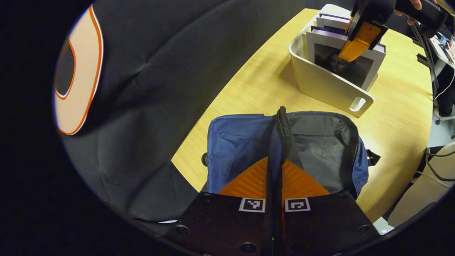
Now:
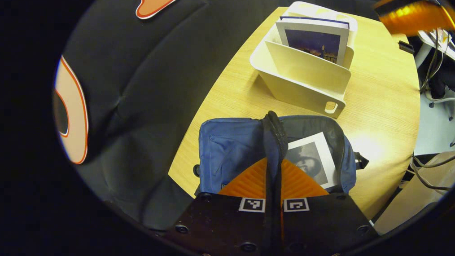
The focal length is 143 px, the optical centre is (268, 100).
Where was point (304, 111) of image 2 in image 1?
[324, 106]
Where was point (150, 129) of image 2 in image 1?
[166, 108]
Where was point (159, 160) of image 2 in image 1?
[165, 143]
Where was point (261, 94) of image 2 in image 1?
[286, 85]
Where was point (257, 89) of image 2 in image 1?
[282, 80]
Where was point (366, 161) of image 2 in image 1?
[378, 157]
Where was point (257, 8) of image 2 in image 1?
[288, 6]
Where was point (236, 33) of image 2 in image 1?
[266, 26]
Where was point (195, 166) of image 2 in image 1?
[204, 155]
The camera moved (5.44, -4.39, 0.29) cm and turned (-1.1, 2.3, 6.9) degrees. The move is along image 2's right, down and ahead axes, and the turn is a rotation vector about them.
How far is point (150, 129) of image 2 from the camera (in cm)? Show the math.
Match in image 1: (166, 108)
Lens distortion: too large to triangulate
Depth by eye ≈ 30.2 cm
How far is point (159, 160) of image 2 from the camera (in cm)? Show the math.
Match in image 1: (165, 143)
Lens distortion: too large to triangulate
Depth by eye ≈ 35.8 cm
